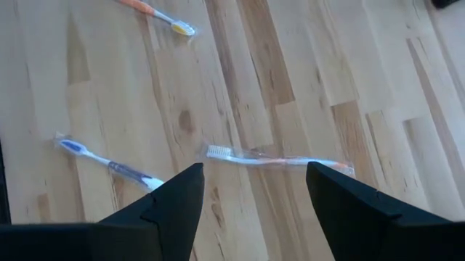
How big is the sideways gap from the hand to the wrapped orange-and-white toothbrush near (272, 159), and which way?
3.7 centimetres right.
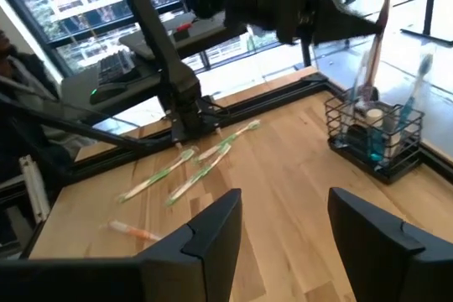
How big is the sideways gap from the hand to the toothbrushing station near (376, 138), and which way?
17.2 centimetres right.
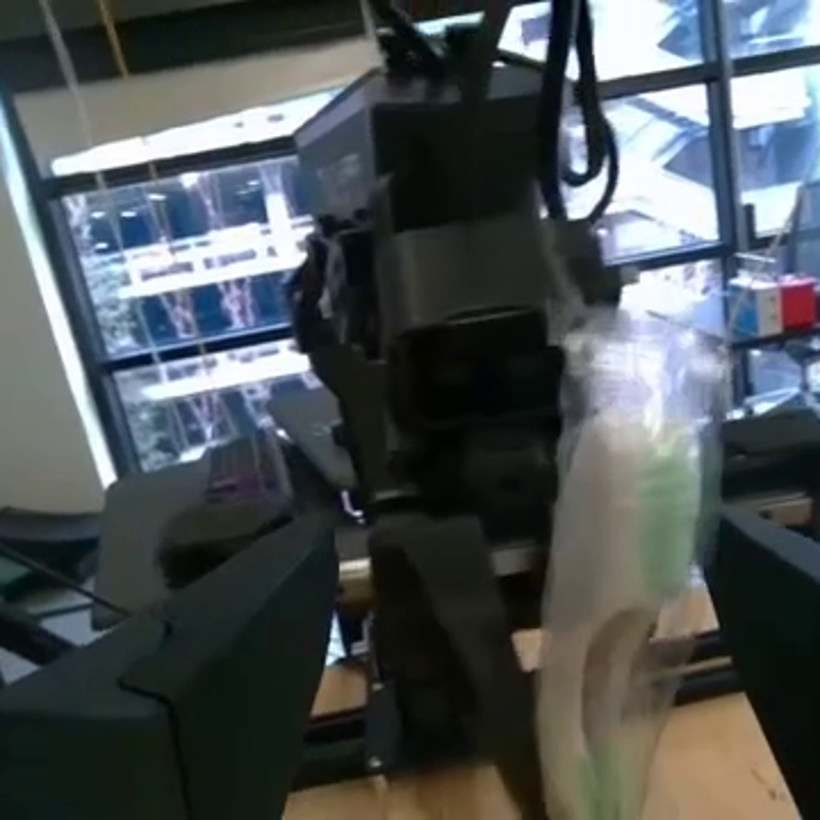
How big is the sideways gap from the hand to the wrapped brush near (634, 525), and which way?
1.3 centimetres right.
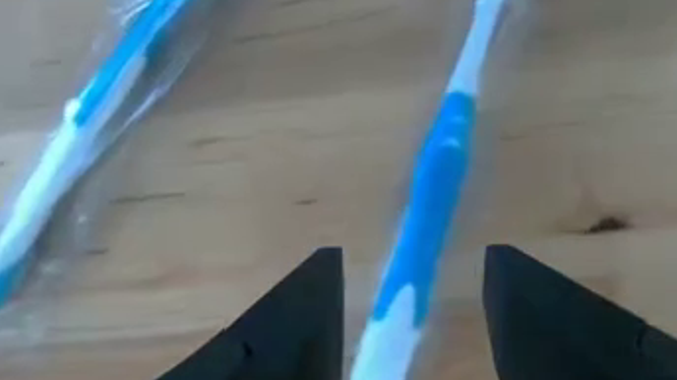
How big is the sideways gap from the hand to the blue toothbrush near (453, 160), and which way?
1.3 centimetres right.
